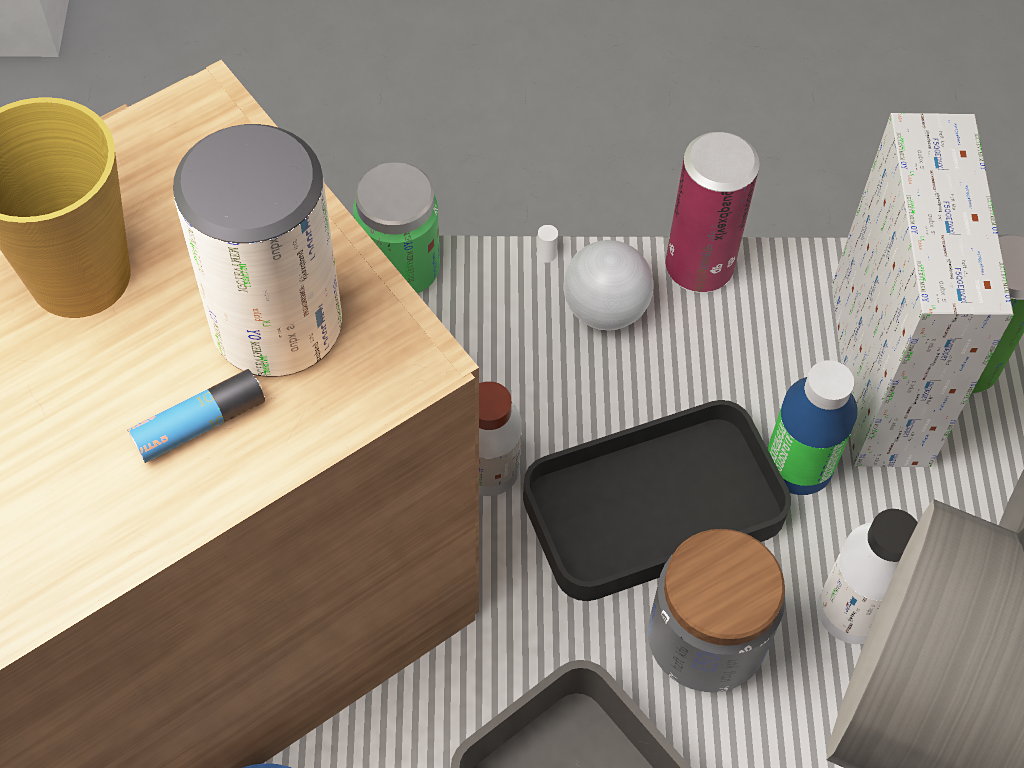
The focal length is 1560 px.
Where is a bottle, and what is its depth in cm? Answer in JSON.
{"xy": [863, 575], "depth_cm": 97.5}
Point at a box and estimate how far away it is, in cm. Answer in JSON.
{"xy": [919, 289], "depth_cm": 95.6}
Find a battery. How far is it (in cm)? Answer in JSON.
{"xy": [196, 415], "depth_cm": 74.7}
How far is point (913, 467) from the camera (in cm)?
112.2
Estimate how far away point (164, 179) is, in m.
0.84
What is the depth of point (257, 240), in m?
0.68
